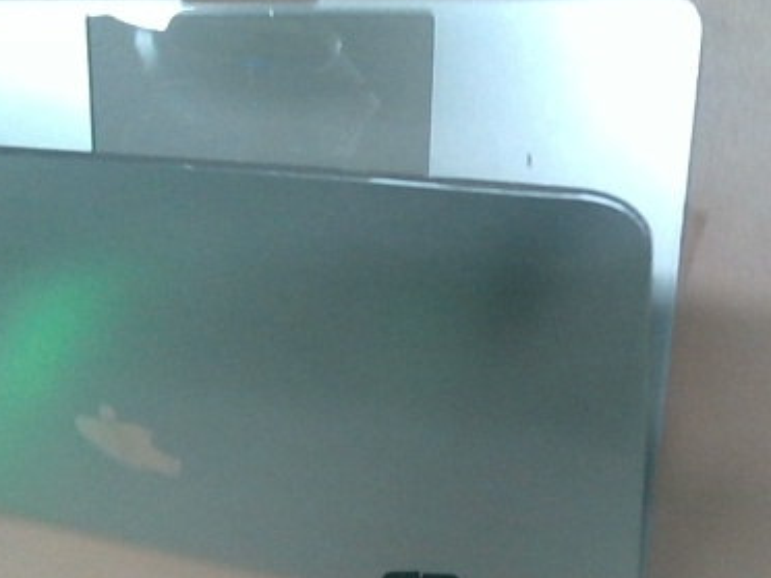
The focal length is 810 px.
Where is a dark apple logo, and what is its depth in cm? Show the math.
Position in the image: (129, 444)
Edge pixels: (81, 414), (178, 474)
Size in pixels = sqrt((178 - 81)**2 + (474 - 414)**2) = 114 px
Actual size ~ 4.4 cm
Distance = focal length * actual size / size in pixels = 810 * 4.4 / 114 = 31.3 cm
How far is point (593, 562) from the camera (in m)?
0.27
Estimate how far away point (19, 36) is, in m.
0.30
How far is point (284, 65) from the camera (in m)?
0.27
